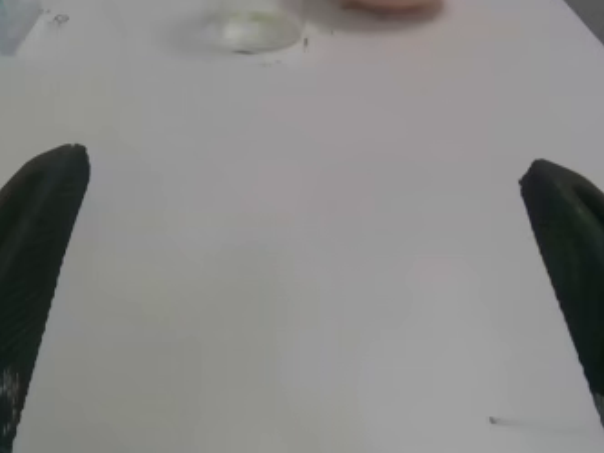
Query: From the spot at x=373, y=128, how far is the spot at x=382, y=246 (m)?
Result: 0.110m
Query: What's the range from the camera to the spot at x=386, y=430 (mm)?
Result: 244mm
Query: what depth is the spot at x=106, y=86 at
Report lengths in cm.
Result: 41.9cm
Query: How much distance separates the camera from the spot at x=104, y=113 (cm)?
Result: 39.4cm
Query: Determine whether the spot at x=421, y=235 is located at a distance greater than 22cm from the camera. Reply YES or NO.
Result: YES
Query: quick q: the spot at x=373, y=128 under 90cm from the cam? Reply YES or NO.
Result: YES
